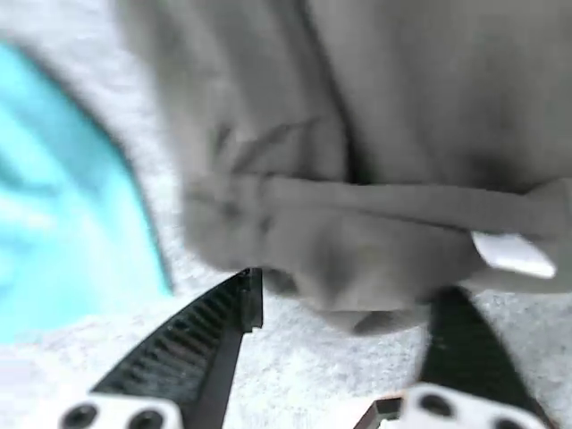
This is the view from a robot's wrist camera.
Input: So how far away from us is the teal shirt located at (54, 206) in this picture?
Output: 111 mm
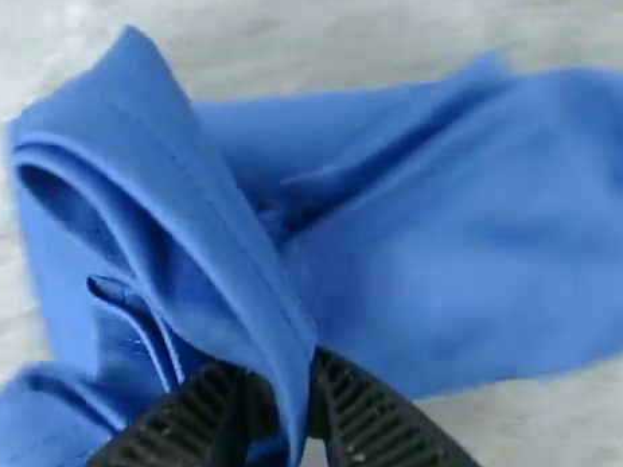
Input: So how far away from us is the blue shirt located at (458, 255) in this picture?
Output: 184 mm
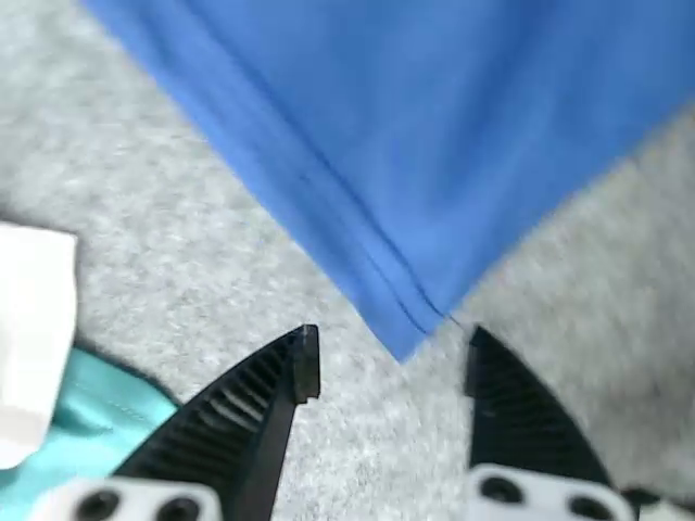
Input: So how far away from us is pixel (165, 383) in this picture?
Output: 175 mm
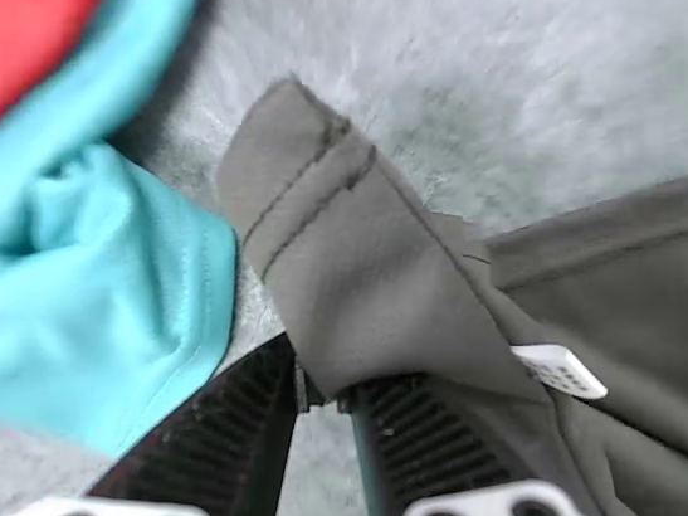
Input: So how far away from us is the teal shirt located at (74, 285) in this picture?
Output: 150 mm
